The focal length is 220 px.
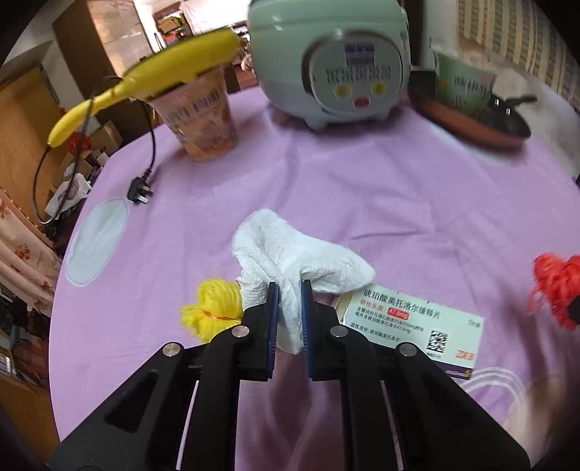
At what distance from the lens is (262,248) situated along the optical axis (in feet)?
0.459

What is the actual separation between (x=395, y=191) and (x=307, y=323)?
0.162 m

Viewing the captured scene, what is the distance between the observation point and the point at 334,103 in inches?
8.38

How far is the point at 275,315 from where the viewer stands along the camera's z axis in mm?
95

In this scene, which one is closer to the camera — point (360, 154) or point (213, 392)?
point (213, 392)

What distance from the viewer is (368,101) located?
210mm

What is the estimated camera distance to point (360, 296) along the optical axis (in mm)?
134

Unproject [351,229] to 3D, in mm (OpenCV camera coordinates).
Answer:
(50, -2, 179)

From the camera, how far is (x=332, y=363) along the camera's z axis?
6.6cm

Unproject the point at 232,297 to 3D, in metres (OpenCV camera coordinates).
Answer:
(-0.036, 0.041, 0.132)

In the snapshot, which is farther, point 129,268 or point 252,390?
point 129,268

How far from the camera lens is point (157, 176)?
29.3 cm

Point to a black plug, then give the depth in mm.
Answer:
(140, 188), 259 mm

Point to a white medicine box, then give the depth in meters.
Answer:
(413, 322), 0.116 meters

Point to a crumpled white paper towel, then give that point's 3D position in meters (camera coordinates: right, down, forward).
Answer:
[290,254], at (0.000, 0.014, 0.141)

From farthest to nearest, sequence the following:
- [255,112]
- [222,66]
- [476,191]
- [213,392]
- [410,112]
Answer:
[255,112], [410,112], [222,66], [476,191], [213,392]

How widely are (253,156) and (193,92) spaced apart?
0.112m

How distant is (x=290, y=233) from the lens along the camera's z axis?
0.155m

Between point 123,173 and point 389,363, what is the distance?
0.470 metres

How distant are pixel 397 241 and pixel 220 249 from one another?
0.501ft
